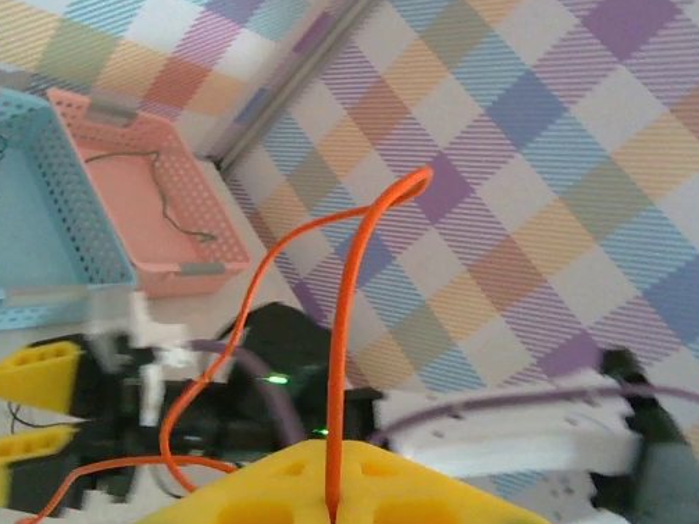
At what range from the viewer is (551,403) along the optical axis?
396 millimetres

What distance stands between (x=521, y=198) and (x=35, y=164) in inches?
26.68

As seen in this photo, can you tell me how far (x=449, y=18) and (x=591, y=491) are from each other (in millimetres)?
720

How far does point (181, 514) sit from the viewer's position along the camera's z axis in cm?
6.6

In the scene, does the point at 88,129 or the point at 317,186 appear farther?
the point at 317,186

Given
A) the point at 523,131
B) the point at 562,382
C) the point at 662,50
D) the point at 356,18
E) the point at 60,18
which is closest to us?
the point at 562,382

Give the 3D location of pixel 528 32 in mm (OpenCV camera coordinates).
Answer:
(266, -340, 818)

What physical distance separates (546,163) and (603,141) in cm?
8.0

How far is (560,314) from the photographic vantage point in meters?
0.813

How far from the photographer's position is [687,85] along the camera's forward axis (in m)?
0.723

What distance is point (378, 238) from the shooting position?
0.955m

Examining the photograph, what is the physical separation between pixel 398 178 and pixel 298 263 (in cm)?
25.4

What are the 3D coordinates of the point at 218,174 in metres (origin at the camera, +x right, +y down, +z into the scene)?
(-0.263, -0.176, 1.092)

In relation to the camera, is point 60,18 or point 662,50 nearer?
point 60,18

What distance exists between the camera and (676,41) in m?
0.727

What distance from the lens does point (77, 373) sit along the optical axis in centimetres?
36.0

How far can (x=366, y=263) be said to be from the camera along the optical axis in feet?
3.174
